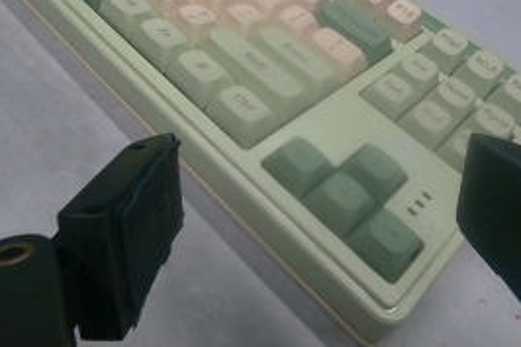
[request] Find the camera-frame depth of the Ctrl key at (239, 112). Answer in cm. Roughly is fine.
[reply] 15 centimetres
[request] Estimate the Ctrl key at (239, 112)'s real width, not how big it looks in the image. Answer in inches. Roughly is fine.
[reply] 1 inch
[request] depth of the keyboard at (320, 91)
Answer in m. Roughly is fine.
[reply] 0.17 metres
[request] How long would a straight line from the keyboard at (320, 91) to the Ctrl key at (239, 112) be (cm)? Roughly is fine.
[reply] 4 centimetres
